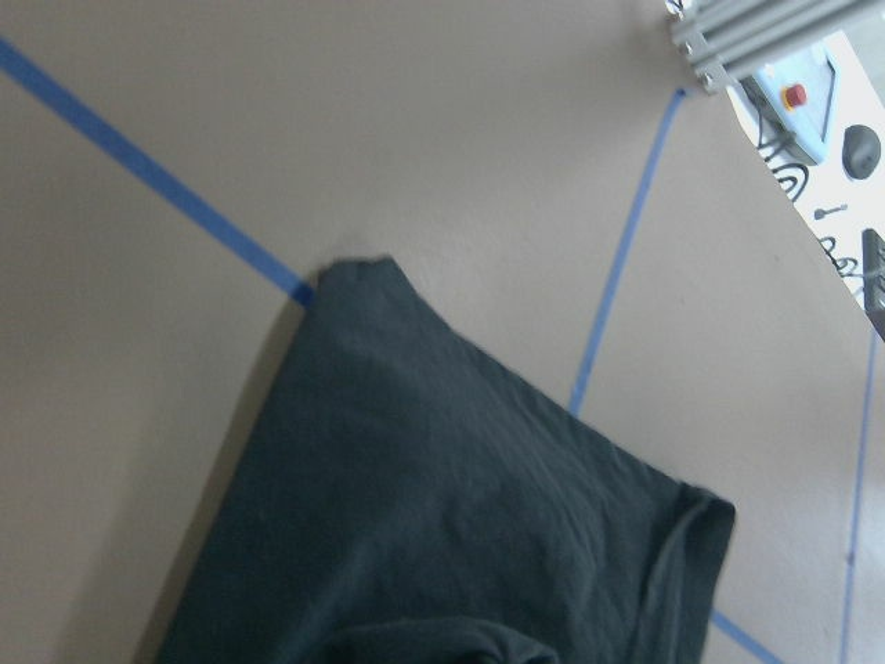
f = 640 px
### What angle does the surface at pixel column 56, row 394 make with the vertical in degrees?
90 degrees

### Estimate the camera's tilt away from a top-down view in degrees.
39 degrees

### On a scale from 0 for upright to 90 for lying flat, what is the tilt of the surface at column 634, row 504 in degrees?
86 degrees

